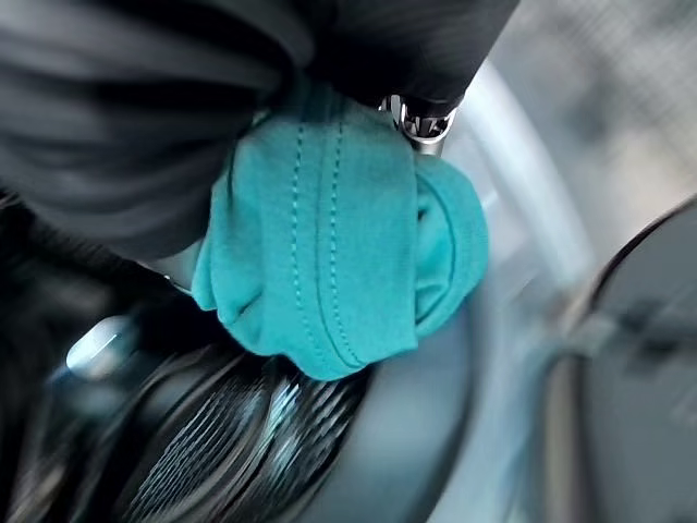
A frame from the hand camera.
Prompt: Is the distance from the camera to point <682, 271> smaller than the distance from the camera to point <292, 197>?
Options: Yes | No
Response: No

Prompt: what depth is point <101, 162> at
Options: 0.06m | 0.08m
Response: 0.06m

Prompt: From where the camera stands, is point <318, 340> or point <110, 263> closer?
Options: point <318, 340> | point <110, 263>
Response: point <318, 340>

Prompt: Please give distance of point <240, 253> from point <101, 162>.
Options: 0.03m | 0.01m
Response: 0.03m

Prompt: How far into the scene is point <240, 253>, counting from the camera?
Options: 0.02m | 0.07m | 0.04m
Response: 0.07m

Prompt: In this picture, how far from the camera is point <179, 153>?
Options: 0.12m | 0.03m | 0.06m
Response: 0.06m

